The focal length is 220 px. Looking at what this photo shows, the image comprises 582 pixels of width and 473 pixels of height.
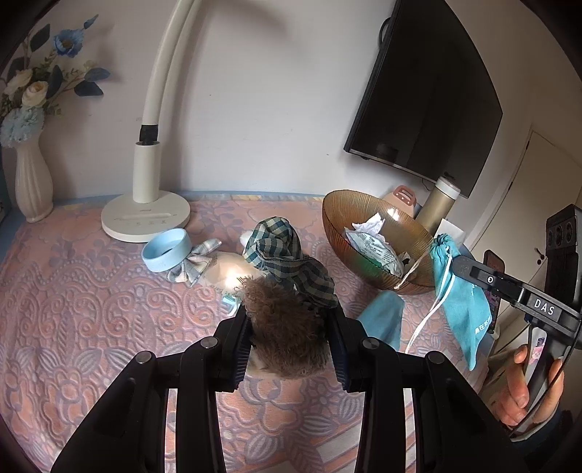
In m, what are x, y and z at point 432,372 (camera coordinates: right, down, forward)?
(0.047, 0.042, 0.054)

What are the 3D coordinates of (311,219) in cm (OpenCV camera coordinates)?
(4.6, -4.7, 43.7)

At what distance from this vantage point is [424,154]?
505mm

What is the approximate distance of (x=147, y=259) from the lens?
219 millimetres

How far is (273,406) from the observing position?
0.17 m

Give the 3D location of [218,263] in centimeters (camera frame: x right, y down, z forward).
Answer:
(-7.4, 2.1, 22.8)

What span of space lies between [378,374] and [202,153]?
0.44m

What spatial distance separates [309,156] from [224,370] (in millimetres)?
503

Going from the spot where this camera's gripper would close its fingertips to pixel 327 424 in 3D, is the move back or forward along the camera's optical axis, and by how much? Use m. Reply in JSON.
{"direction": "forward", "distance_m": 0.028}

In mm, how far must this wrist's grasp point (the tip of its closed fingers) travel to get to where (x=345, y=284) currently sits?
212

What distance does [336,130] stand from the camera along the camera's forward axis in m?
0.48

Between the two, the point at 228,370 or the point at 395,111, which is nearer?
the point at 228,370

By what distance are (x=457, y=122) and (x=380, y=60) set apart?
404 millimetres

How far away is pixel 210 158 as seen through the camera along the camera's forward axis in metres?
0.40

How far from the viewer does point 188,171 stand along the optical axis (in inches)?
15.65

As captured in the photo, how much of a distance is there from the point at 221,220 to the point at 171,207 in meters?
0.09

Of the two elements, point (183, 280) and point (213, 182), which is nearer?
point (183, 280)

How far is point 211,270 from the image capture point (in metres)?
0.22

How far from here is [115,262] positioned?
222 mm

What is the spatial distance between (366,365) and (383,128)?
1.540 ft

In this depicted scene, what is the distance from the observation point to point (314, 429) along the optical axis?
15.3 cm

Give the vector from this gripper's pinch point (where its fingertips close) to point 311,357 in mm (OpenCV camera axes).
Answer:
(10, 15, -41)

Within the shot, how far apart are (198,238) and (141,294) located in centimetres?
12.3

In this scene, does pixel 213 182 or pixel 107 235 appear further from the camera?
pixel 213 182

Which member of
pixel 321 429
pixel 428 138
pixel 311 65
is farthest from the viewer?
pixel 428 138

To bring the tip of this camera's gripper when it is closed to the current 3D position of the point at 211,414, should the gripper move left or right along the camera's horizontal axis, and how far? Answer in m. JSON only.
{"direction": "left", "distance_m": 0.021}

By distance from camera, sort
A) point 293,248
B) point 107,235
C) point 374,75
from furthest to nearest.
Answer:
point 374,75, point 107,235, point 293,248
